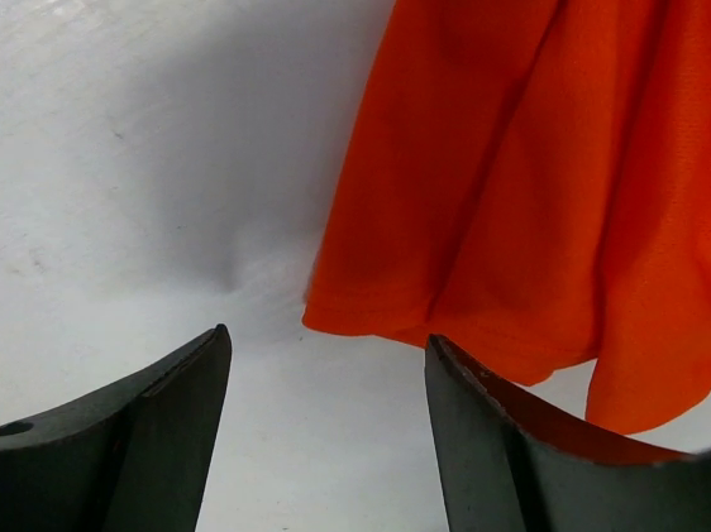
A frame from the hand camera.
The fabric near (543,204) sits 2.9 in from the gripper's fingertips.
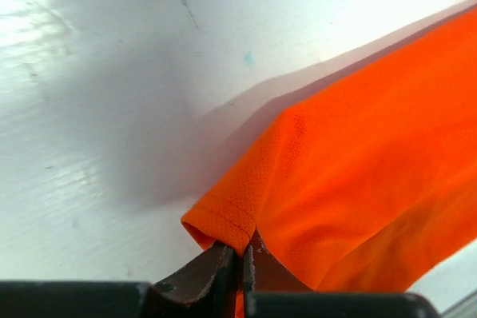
The fabric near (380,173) sits 4.4 in from the gripper's fingertips.
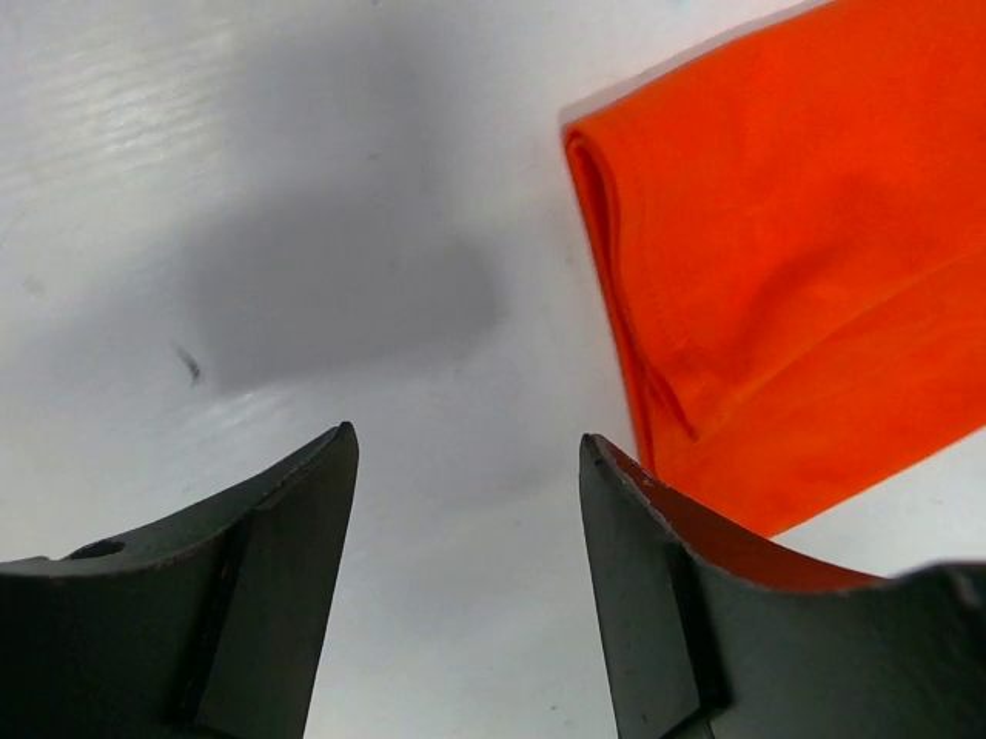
The bright orange thin-fabric t-shirt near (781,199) sits 5.6 in from the gripper's fingertips.
